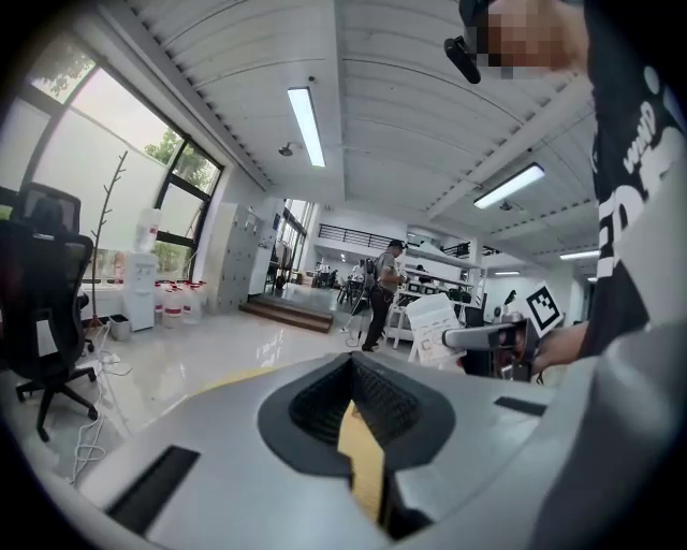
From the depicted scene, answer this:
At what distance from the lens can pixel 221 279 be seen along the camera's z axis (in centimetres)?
221.4

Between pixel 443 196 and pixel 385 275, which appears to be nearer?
pixel 385 275

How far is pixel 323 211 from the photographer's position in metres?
4.665

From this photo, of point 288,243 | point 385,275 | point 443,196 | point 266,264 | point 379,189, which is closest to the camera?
point 385,275

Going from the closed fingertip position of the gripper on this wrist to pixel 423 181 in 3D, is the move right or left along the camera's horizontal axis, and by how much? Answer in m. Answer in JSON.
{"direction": "right", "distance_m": 1.295}

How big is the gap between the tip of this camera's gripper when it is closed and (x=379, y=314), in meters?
2.308

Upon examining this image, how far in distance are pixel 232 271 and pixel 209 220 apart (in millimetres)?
978

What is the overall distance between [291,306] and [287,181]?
280.7 cm

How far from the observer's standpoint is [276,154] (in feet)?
7.708

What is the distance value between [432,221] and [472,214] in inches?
35.88

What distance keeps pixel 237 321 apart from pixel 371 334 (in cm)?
211.4

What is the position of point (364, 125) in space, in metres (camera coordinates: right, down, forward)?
(0.218, -1.833, 1.573)

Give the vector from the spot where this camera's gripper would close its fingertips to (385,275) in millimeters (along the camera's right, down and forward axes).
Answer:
(528, -30, 2063)

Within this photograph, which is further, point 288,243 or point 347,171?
point 288,243

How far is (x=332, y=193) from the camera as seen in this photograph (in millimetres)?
3444

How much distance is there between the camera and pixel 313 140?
62.07 inches

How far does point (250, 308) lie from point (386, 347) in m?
2.590

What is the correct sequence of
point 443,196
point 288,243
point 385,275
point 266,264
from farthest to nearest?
point 288,243 → point 266,264 → point 443,196 → point 385,275

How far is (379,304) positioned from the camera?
7.425ft

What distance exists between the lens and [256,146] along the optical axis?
2.141 m

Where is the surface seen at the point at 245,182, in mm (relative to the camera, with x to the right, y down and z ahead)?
(-2043, -1853, 2699)

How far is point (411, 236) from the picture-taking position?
478.9 cm

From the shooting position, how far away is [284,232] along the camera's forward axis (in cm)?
426.7

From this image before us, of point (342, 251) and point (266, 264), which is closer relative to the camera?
point (266, 264)

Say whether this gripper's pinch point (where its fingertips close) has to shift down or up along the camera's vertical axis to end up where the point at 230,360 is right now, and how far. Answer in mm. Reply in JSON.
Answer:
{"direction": "down", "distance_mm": 823}

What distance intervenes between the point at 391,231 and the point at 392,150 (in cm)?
279.0

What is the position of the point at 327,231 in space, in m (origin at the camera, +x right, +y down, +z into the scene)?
(-0.546, -1.240, 4.625)
